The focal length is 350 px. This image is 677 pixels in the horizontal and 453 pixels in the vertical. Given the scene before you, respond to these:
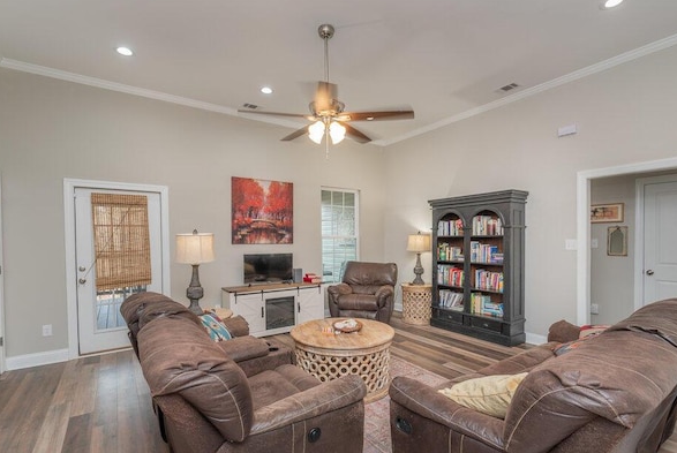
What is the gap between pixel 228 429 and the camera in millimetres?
1371

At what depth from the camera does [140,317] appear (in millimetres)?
2097

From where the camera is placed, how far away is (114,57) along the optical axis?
3.53 metres

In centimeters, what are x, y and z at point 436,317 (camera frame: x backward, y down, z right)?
(-520, 135, 146)

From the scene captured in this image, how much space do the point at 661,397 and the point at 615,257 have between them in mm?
4393

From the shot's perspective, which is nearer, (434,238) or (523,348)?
(523,348)

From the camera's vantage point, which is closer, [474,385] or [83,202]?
[474,385]

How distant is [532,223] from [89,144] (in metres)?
5.49

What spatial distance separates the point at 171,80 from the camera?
405 centimetres

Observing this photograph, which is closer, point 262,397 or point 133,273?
point 262,397

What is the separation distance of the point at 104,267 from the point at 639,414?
479 cm

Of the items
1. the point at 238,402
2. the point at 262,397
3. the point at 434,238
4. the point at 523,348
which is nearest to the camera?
the point at 238,402

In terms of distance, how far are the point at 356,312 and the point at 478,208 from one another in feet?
7.30

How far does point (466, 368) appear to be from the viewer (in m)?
3.55

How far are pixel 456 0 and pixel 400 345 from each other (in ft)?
11.9

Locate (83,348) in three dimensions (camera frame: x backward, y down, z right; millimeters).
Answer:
(-4075, 1411, -2945)

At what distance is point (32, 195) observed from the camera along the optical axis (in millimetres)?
3784

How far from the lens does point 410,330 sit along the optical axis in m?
5.01

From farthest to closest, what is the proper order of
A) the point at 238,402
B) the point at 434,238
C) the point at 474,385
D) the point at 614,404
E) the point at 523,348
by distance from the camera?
the point at 434,238, the point at 523,348, the point at 474,385, the point at 238,402, the point at 614,404

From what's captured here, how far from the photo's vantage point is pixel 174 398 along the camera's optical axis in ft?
4.17

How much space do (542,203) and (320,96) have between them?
10.5 feet

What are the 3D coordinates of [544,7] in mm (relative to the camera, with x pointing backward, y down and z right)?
(-2765, -1766, 1664)

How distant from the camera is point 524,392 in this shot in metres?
1.24
